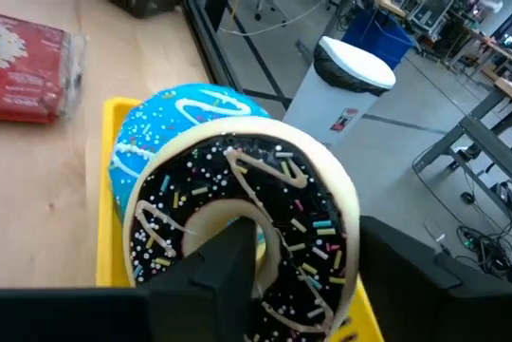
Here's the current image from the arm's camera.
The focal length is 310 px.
Suppose a person claims the blue-frosted donut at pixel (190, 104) is farther from the lens than the doughnut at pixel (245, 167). Is that person right or wrong?
[A] right [B] wrong
[A]
Suppose a hand presses on the camera-view left side of the blue-frosted donut and shoves it sideways; will the blue-frosted donut go away from the gripper or toward the gripper?
[A] toward the gripper [B] away from the gripper
[A]
If a second camera were placed far out along the first camera's view direction, facing back at it, which object would it see as more distant, the doughnut or the blue-frosted donut?
[A] the doughnut [B] the blue-frosted donut
[A]
If y grows downward from the top of the photo, does the blue-frosted donut have a smaller y than the doughnut?
[A] yes [B] no
[A]
